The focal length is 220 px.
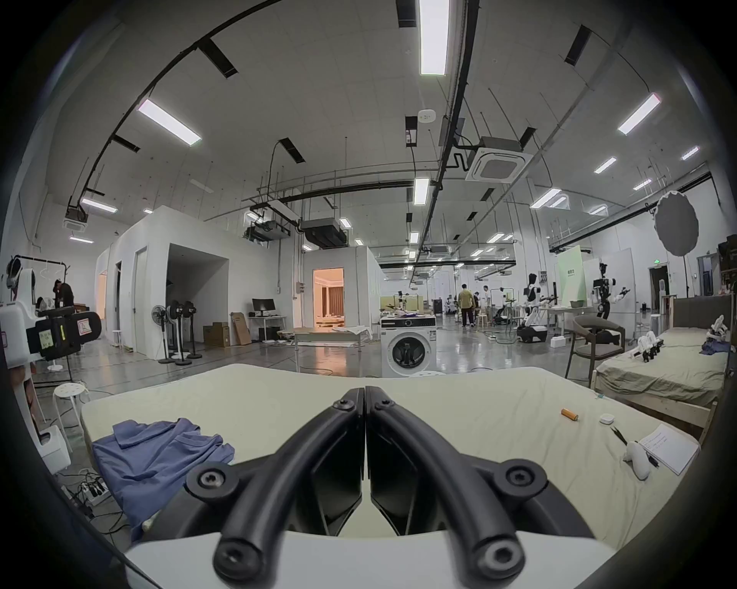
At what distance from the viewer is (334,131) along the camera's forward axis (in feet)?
14.750

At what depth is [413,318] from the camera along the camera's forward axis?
7.427 feet

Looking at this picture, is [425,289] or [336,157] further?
[425,289]

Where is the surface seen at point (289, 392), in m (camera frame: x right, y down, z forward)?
(-0.379, 0.463, 0.929)

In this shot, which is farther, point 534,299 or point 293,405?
point 534,299

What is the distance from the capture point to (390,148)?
17.161 ft

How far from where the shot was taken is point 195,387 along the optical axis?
31.54 inches

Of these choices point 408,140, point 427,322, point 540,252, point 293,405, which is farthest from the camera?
point 540,252

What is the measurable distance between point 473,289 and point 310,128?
8071mm

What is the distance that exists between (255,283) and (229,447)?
21.650ft

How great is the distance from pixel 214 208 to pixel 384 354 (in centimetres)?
943.4

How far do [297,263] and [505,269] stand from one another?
818.0 cm

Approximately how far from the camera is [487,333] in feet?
20.046

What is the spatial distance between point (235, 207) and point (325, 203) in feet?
12.726

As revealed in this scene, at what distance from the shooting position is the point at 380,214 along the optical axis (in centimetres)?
897.3

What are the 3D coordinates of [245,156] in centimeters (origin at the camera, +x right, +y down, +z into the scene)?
(-359.7, -402.8, 486.1)

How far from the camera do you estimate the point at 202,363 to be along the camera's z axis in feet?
10.056

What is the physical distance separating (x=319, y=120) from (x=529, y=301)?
6524 millimetres

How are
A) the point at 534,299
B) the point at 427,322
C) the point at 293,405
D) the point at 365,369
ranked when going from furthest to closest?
the point at 534,299 > the point at 365,369 > the point at 427,322 > the point at 293,405

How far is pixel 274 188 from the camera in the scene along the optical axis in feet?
22.182

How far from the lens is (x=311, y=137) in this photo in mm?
4614

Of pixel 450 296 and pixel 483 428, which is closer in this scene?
pixel 483 428

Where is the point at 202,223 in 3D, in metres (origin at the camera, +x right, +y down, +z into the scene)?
(-4.035, -1.737, 4.120)
